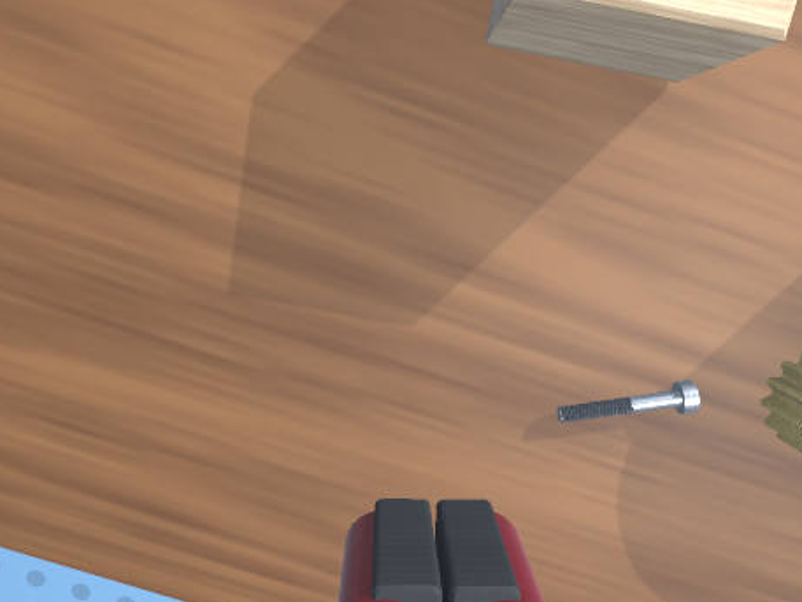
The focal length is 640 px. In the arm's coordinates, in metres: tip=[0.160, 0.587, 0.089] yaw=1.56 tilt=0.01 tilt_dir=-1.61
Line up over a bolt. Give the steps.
Bolt: at (636, 404)
Spot straight below the gripper: (414, 394)
Error right in the image: about 0.063 m
Error up in the image: about 0.000 m
Image right, in the arm's axes = (cos(yaw), sin(yaw)) = (cos(1.56), sin(1.56)) = (0.011, 1.000)
Image up, in the arm's axes = (-sin(yaw), cos(yaw)) = (-1.000, 0.011)
Move = error right * image right + error up * image up = 0.063 * (0.011, 1.000) + 0.000 * (-1.000, 0.011) = (0.001, 0.063) m
Goal = tip + move = (0.160, 0.587) + (0.001, 0.063) = (0.161, 0.650) m
Length of the move = sqrt(0.001^2 + 0.063^2) = 0.063 m
Lined up before the move (within 0.02 m)? 0.063 >= 0.02, so no
